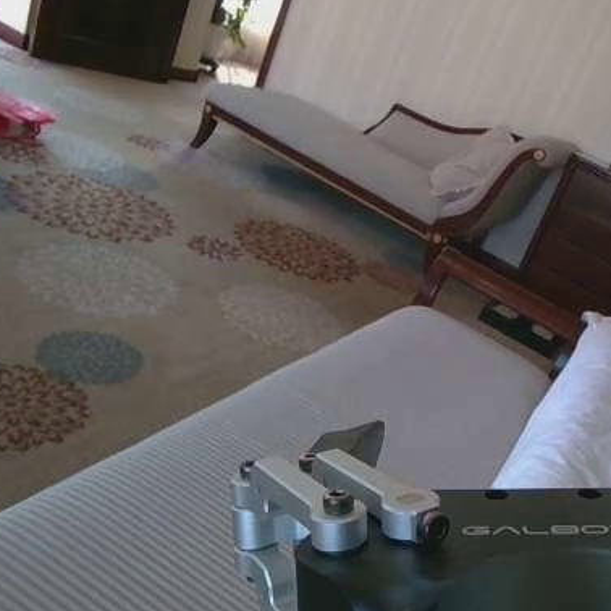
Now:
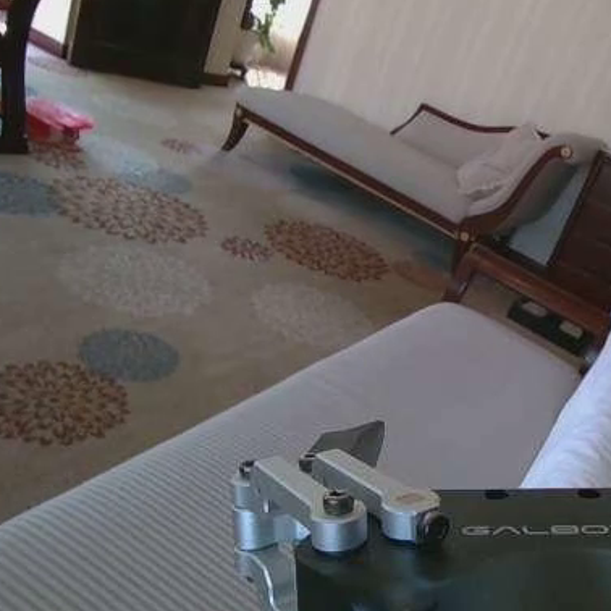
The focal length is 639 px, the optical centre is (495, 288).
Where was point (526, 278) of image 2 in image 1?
[497, 282]
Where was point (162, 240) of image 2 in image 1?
[126, 238]
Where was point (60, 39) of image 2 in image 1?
[21, 30]
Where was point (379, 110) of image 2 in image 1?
[351, 109]
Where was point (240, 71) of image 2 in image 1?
[210, 67]
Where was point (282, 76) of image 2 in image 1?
[253, 73]
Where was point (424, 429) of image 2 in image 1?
[392, 434]
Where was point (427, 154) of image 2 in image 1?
[400, 154]
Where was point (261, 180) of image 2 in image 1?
[230, 178]
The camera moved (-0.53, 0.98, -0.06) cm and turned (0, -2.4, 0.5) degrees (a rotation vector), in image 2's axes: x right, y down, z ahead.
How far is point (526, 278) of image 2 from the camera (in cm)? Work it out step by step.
In image 1: (497, 282)
Lens distortion: small
Without the rotation = (497, 282) rotated by (0, 2.4, -0.5) degrees = (524, 282)
Parallax in y = 282 - 278 = 4 px, too small to triangulate
Depth by eye ~ 178.1 cm
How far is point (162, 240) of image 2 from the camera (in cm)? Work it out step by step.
In image 1: (126, 238)
Lens distortion: small
Without the rotation = (126, 238) rotated by (0, 2.4, -0.5) degrees = (160, 242)
Parallax in x = 160 - 162 = -2 px, too small to triangulate
Depth by eye ~ 231.9 cm
